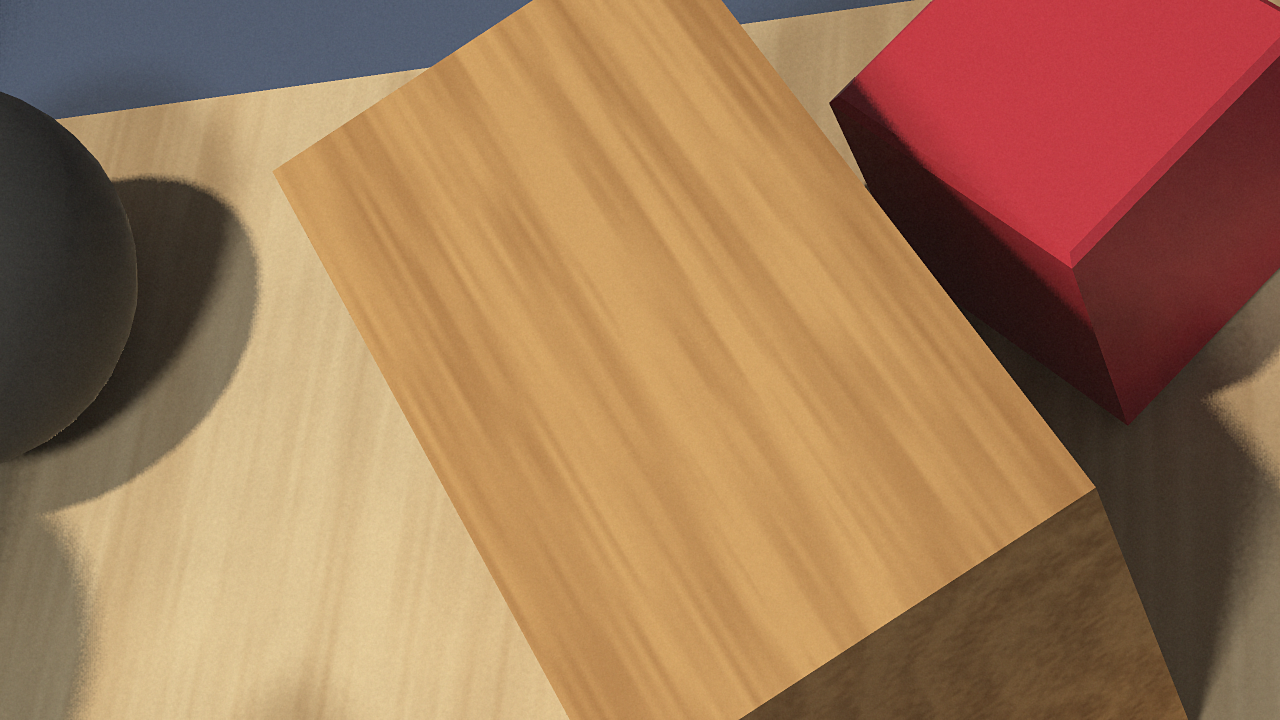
From the camera's point of view, is pixel (478, 49) or pixel (896, 522) farther away?
=> Pixel (478, 49)
Let me know whether pixel (13, 14) is farther from the camera than 20 centimetres. (yes/no)
=> Yes
For my depth test, please say which of pixel (41, 701) and pixel (135, 98) is the farther object.
=> Pixel (135, 98)
I'd like the distance from the camera to pixel (983, 324). Use centimetres.
=> About 34.6 centimetres
